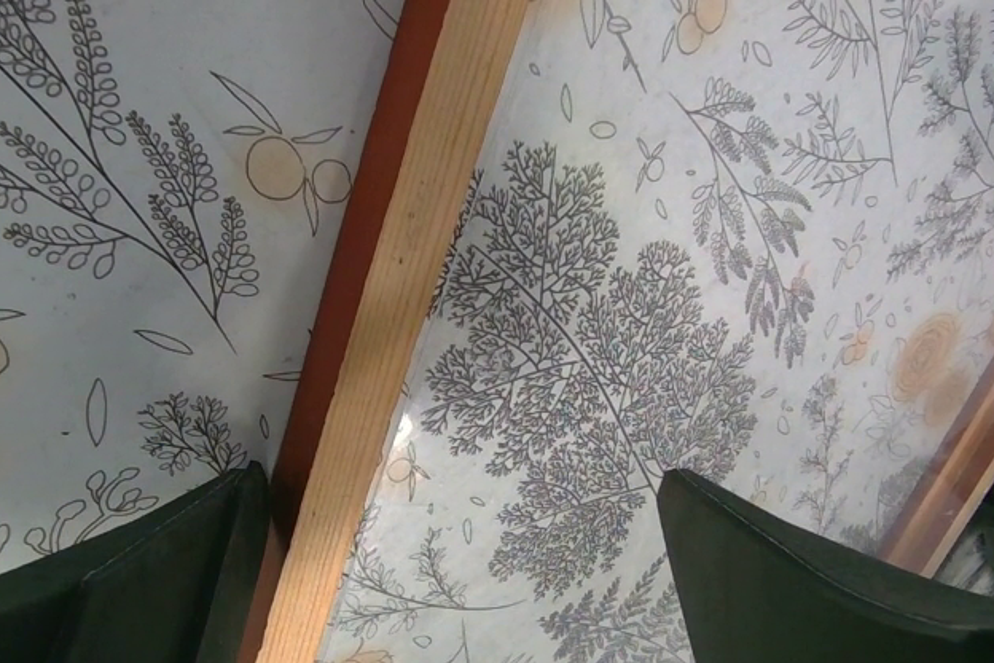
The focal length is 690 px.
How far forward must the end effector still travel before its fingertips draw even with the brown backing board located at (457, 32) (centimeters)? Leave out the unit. 4.3
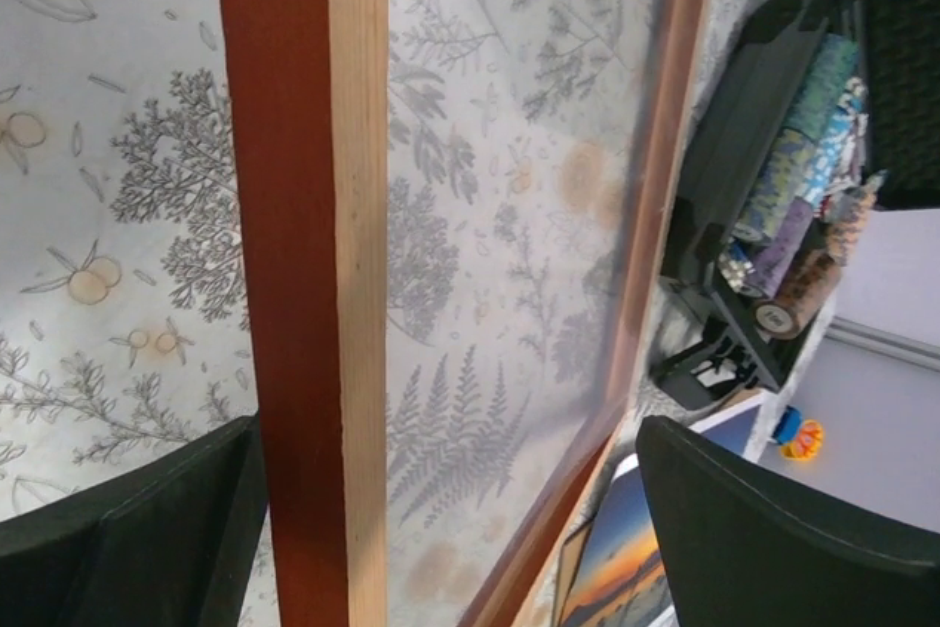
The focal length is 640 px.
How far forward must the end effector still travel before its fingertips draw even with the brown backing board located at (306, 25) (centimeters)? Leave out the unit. 0.5
